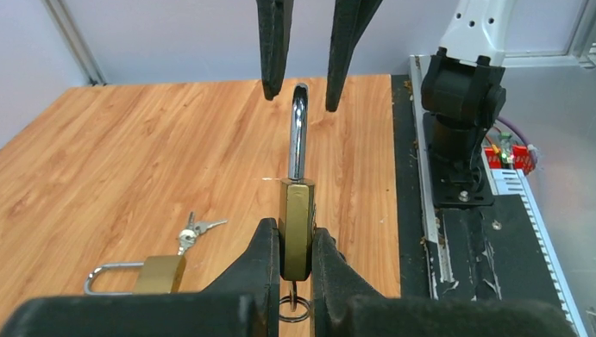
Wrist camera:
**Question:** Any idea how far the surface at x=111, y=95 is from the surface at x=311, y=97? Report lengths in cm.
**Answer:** 43.0

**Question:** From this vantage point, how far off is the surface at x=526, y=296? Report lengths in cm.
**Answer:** 35.1

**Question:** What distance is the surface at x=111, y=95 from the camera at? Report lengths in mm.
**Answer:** 790

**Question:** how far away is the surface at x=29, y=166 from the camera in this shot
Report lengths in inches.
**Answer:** 24.9

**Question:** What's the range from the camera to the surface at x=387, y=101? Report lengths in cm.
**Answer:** 64.7

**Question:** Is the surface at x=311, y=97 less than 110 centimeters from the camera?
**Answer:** Yes

